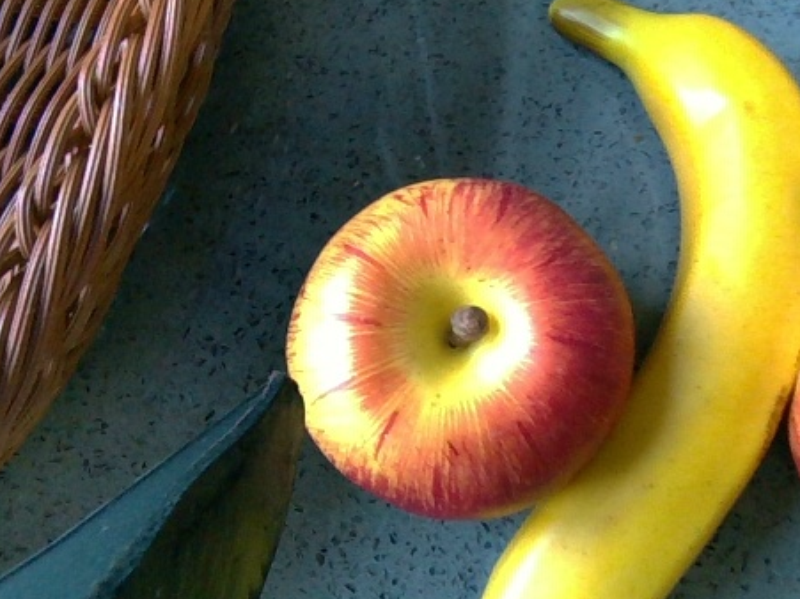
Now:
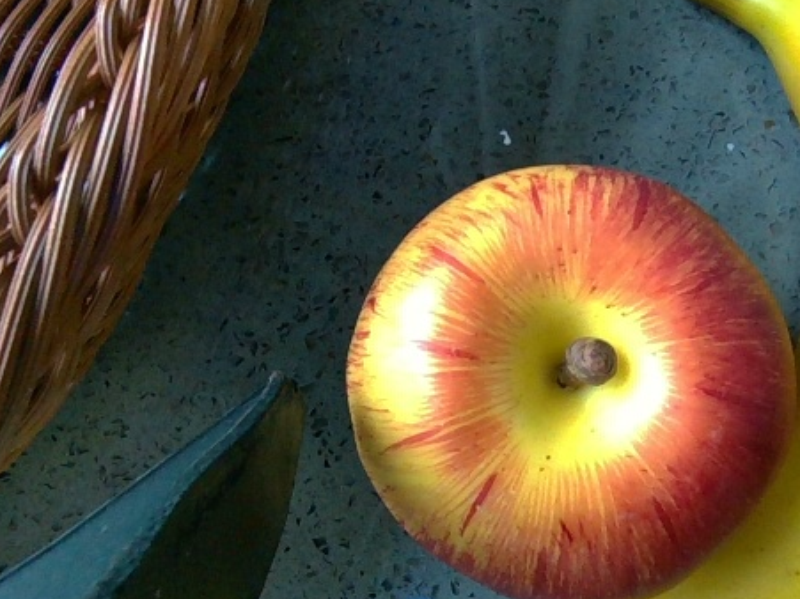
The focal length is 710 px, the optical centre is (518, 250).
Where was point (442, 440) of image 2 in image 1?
[356, 387]
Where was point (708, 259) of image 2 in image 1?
[555, 241]
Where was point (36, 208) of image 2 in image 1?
[37, 230]
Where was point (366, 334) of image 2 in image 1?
[298, 315]
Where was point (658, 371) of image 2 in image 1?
[519, 326]
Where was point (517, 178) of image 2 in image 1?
[411, 190]
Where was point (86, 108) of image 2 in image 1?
[71, 154]
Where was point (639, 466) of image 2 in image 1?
[506, 397]
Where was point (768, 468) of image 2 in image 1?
[607, 395]
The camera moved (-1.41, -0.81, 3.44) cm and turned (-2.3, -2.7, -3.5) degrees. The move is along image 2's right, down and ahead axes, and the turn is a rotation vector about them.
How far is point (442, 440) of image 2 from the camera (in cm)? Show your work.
In image 1: (356, 387)
Lens distortion: small
Without the rotation = (356, 387) rotated by (2.3, 2.7, 3.5) degrees = (385, 348)
Parallax in y = 348 - 440 = -92 px
Pixels from centre = 348 - 250 = 98 px
Depth = (focal length × move down - pixels from centre × move ahead) / parallax = (710 × (-0.81) - 98 × 3.44) / (-92) = (-575.1 - 337.12) / (-92) = -912.22 / (-92) = 9.9 cm
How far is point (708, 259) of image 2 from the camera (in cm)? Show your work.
In image 1: (555, 241)
Lens distortion: small
Without the rotation = (555, 241) rotated by (2.3, 2.7, 3.5) degrees = (590, 216)
Parallax in x = 590 - 708 = -118 px
Pixels from centre = 590 - 518 = 72 px
Depth = (focal length × move right - pixels from centre × move ahead) / parallax = (710 × (-1.41) - 72 × 3.44) / (-118) = (-1001.1 - 247.68) / (-118) = -1248.78 / (-118) = 10.6 cm
